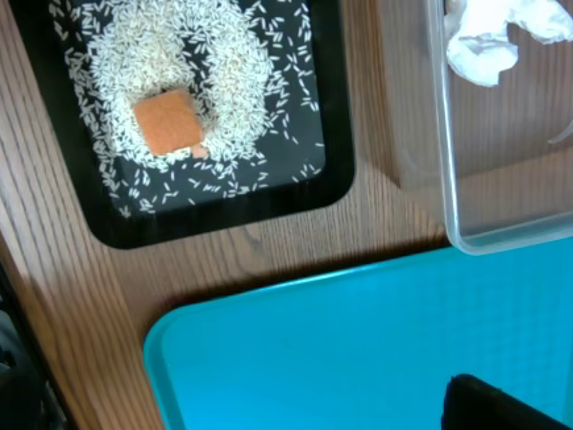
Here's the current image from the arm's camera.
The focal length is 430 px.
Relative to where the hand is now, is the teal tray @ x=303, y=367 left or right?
Right
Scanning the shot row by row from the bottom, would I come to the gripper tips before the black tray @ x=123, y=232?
Yes
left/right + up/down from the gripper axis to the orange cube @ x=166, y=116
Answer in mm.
49 mm to the left, 21 mm up
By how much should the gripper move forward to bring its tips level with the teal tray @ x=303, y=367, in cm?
Approximately 23.2 cm
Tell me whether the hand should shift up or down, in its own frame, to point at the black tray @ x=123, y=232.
Down
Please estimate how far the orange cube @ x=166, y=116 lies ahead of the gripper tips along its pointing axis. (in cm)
Approximately 21.5 cm
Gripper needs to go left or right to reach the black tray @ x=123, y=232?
Left
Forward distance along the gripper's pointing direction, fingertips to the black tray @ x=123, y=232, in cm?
Approximately 22.0 cm
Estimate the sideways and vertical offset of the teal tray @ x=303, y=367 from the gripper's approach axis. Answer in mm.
56 mm to the right, 208 mm down
